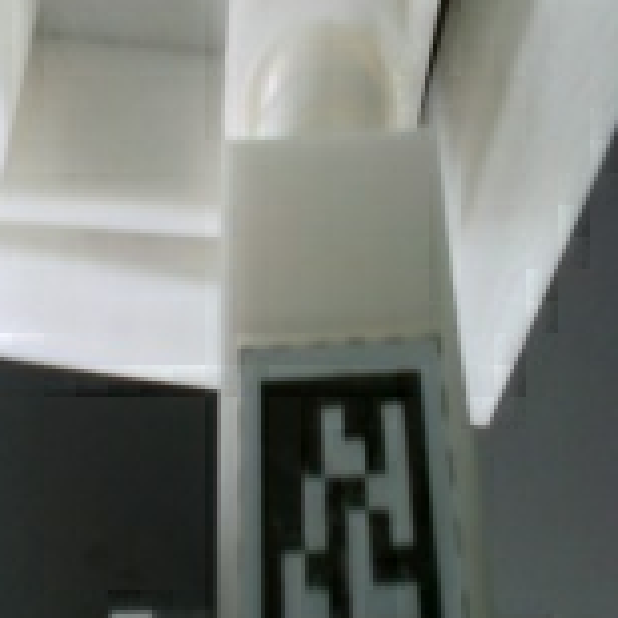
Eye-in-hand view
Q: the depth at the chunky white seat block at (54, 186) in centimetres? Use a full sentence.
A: Measured from the camera, the chunky white seat block at (54, 186) is 12.4 cm away.
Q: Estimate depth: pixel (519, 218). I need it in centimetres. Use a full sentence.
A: Pixel (519, 218) sits 12.1 cm from the camera.
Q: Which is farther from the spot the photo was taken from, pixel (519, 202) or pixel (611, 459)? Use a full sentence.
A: Seen from the camera, of pixel (519, 202) and pixel (611, 459) the further one is pixel (611, 459).
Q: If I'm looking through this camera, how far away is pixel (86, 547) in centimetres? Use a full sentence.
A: Pixel (86, 547) is at a depth of 23.3 cm.
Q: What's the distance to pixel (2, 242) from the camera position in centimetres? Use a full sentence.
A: The estimated depth of pixel (2, 242) from the camera is 12.2 cm.
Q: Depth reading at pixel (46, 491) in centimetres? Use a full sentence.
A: The photo places pixel (46, 491) at a depth of 21.5 cm.
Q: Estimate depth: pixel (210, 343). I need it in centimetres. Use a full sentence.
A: Pixel (210, 343) has a depth from the camera of 13.3 cm.
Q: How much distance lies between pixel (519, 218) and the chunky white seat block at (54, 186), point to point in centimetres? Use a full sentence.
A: The 3D distance between pixel (519, 218) and the chunky white seat block at (54, 186) comes to 9.0 cm.
